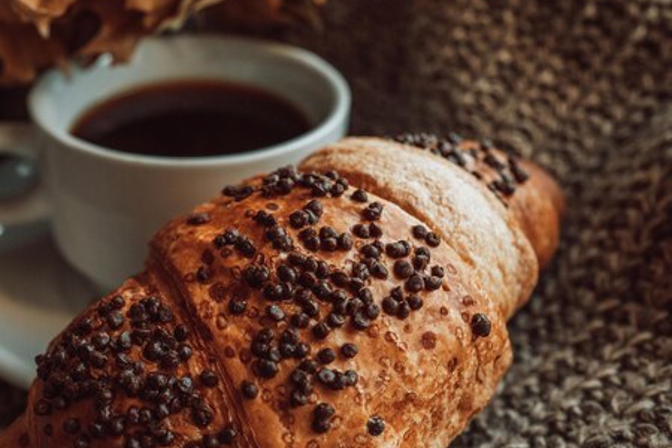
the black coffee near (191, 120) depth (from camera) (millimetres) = 421
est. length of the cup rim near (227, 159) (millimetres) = 87
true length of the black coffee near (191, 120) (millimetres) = 65
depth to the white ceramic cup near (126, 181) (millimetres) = 386
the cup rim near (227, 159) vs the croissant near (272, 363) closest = croissant
